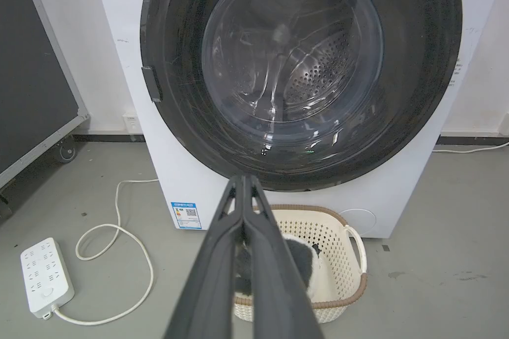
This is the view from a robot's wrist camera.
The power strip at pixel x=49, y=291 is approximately 10.7cm in width.
